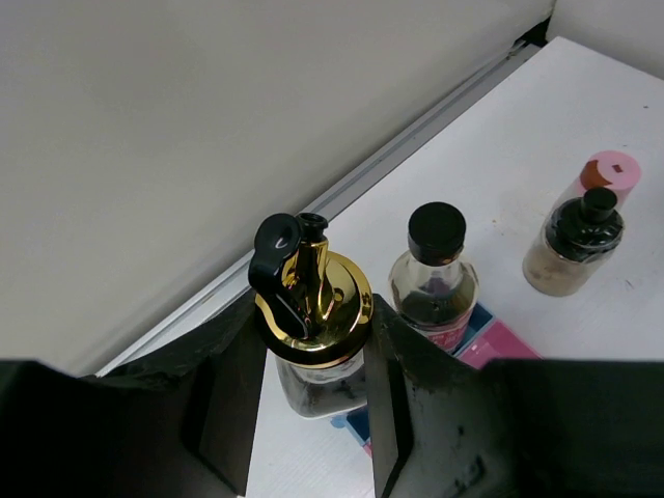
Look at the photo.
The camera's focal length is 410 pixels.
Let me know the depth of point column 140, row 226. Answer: Approximately 41.0 cm.
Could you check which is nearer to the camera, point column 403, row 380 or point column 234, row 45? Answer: Point column 403, row 380.
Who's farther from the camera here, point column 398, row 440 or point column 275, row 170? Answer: Point column 275, row 170.
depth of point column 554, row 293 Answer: Approximately 43.2 cm.
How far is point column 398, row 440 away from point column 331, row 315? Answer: Approximately 5.5 cm.
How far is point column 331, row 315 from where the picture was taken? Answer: Approximately 12.1 cm.
